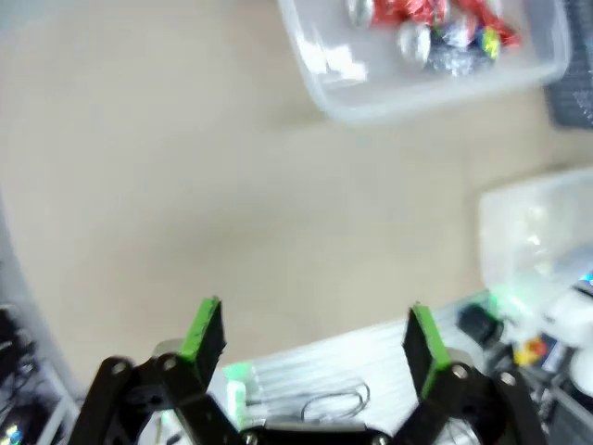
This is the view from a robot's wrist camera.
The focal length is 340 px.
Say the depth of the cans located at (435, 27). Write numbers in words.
fifteen inches
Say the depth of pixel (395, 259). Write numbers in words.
nineteen inches
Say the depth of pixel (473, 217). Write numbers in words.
twenty inches
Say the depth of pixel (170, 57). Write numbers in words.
fourteen inches
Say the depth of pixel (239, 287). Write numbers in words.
eighteen inches
